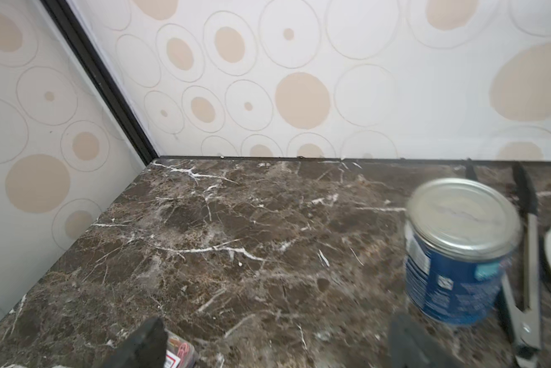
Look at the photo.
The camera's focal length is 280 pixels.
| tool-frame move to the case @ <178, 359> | left by 0.106 m, down by 0.215 m, forward by 0.120 m |
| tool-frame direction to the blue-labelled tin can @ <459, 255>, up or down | down |
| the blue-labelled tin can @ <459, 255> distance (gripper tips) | 0.190 m |
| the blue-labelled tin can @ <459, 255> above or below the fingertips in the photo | above |
